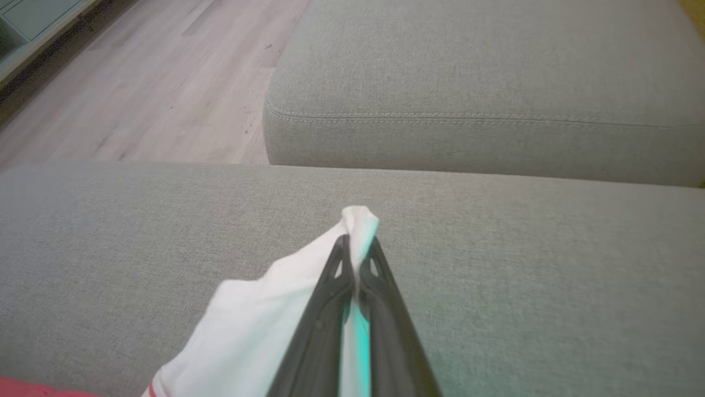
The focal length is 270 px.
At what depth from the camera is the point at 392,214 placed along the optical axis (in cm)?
20.3

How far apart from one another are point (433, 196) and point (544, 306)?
0.327ft

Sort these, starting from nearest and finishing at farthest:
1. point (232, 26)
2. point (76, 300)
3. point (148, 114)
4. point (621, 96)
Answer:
point (76, 300)
point (621, 96)
point (148, 114)
point (232, 26)

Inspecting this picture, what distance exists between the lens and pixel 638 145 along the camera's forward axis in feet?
0.827

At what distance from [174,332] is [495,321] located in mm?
202

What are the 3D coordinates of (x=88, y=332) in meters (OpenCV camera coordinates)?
(-0.199, 0.084, 0.194)

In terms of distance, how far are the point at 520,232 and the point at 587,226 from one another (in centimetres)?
4.2

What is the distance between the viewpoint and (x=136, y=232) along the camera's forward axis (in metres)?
0.244

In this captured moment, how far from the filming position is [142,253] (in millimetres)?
227

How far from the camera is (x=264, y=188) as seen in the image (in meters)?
0.248

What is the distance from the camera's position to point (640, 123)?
242 mm

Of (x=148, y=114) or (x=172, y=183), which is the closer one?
(x=172, y=183)

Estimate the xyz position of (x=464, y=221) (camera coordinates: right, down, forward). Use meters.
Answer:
(0.078, 0.001, 0.189)

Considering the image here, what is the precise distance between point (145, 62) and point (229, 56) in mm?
583

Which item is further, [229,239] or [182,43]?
[182,43]

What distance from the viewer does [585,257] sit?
0.158m

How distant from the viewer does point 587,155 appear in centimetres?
26.8

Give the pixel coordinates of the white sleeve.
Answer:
(259, 320)
